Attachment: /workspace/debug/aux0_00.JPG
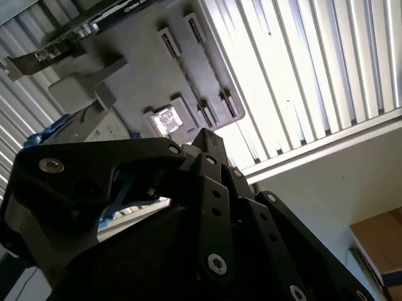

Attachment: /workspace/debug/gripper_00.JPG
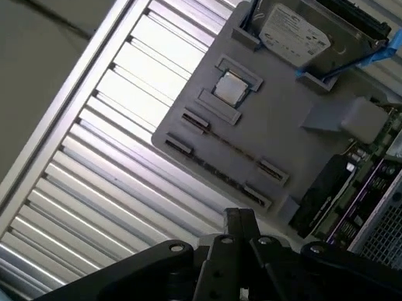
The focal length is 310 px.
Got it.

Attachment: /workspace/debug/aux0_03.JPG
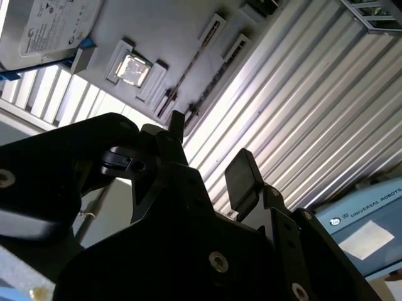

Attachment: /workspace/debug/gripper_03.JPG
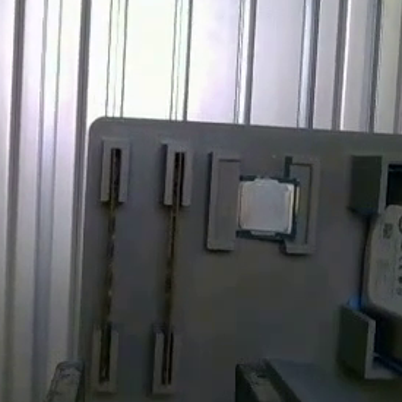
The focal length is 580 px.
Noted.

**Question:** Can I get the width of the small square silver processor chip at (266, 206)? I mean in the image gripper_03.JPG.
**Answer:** roughly 0.032 meters

